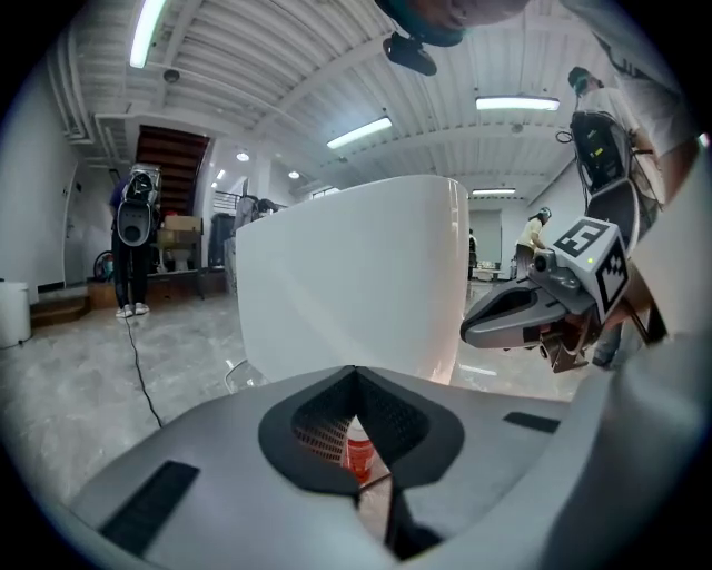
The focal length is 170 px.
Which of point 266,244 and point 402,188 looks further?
point 266,244

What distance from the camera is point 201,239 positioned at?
6.866 ft

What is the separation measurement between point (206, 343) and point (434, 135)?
419.8 cm

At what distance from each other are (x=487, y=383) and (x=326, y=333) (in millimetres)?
666

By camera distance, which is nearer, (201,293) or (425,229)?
(425,229)

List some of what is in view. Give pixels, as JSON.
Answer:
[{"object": "small red bottle", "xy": [358, 451]}, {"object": "person", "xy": [130, 252]}]

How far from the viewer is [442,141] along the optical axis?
2.387 m

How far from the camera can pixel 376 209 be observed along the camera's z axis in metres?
0.260

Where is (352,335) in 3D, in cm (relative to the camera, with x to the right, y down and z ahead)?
(-0.4, 10.1, 31.4)

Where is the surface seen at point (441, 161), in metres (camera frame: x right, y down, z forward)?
(2.085, -2.930, 3.236)

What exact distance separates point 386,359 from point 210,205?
360.8 cm

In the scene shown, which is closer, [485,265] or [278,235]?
[278,235]

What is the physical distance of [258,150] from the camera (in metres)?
2.484

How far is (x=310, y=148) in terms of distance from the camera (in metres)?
3.020

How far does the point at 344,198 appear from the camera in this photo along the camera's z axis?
291 mm

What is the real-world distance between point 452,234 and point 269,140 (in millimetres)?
4122

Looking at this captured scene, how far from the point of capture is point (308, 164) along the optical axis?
11.520 ft

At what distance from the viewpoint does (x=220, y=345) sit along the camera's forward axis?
0.742 m
